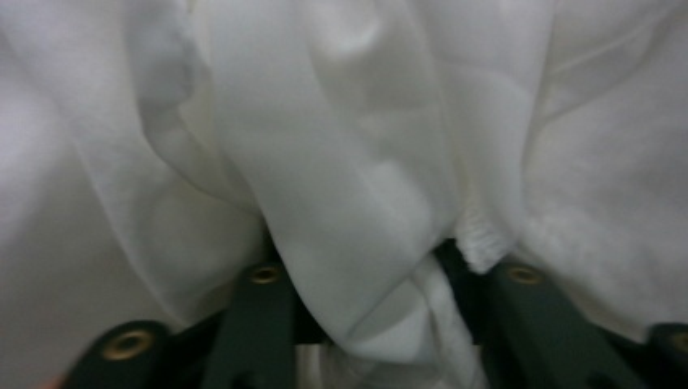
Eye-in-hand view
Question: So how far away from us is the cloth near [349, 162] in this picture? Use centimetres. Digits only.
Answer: 7.6

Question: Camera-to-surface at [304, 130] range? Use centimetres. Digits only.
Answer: 7.4

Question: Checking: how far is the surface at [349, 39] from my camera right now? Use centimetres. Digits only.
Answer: 7.8

